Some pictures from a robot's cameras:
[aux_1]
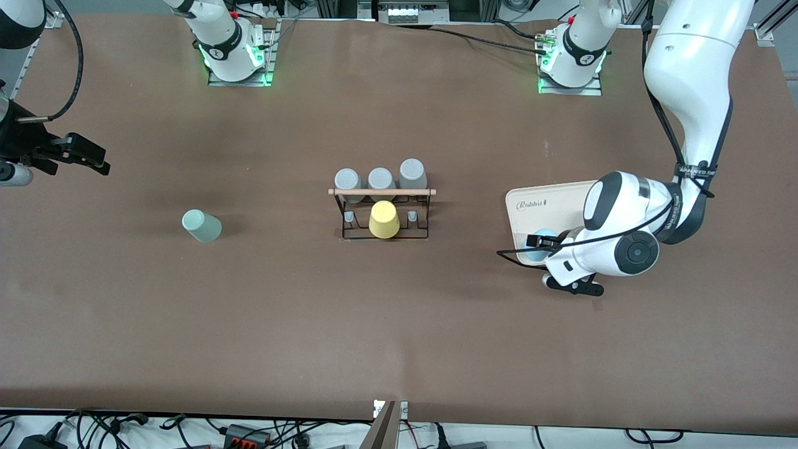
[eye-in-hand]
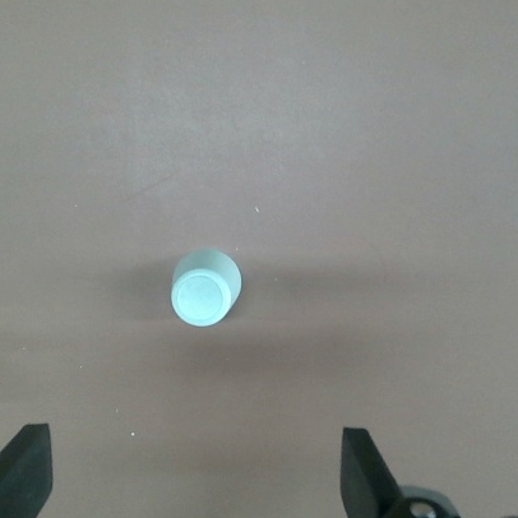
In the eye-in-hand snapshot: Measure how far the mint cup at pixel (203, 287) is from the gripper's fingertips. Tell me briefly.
30.1 centimetres in a straight line.

